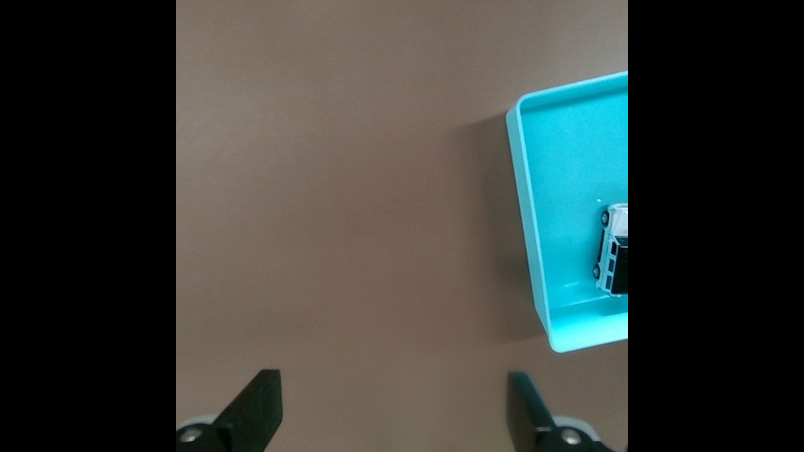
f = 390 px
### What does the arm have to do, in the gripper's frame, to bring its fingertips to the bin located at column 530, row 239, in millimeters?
right by 153 mm; up by 22 mm; forward by 338 mm

